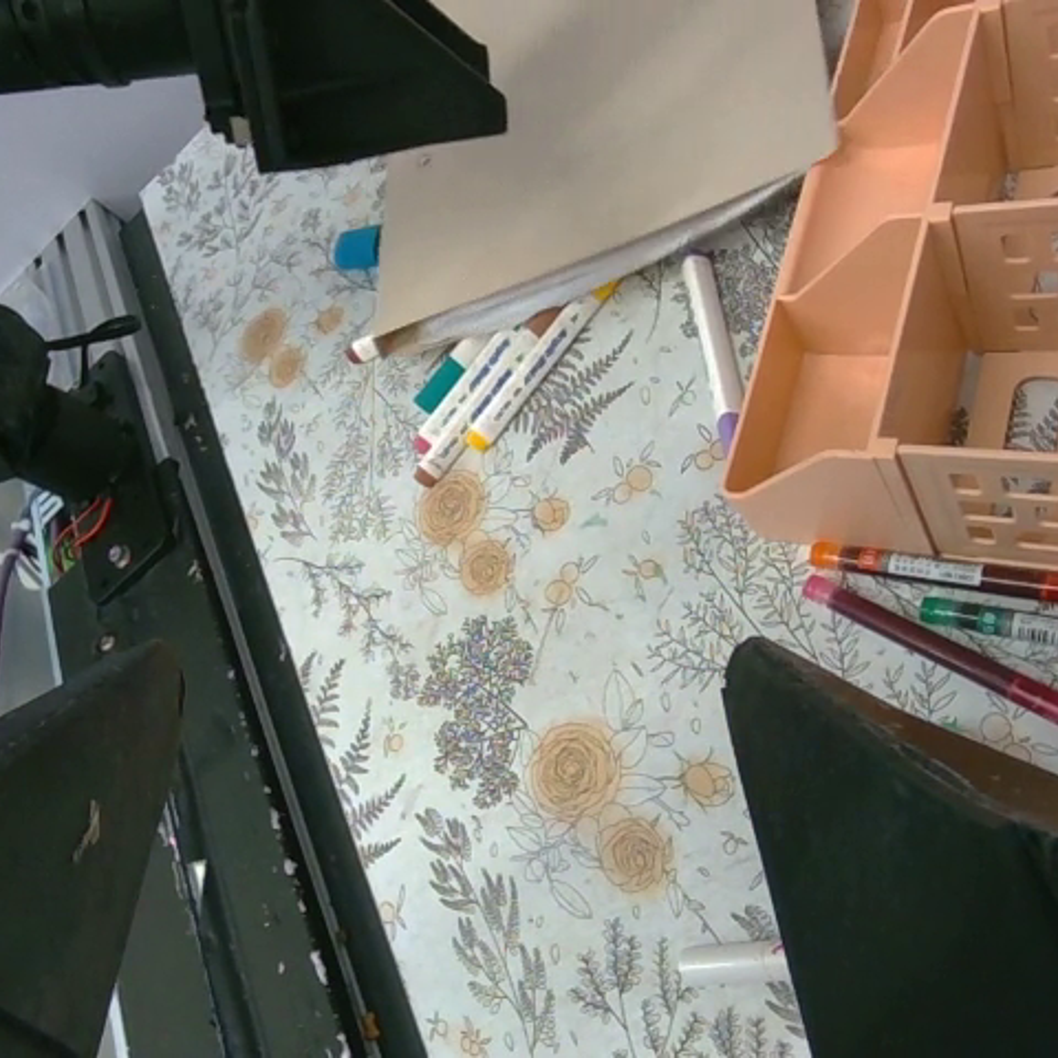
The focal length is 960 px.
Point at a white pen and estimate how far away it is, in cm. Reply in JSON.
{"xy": [499, 408], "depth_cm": 45.8}
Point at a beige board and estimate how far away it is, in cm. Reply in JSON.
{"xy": [666, 93], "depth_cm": 44.9}
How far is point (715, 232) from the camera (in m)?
0.441
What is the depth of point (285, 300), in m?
0.606
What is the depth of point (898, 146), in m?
0.373
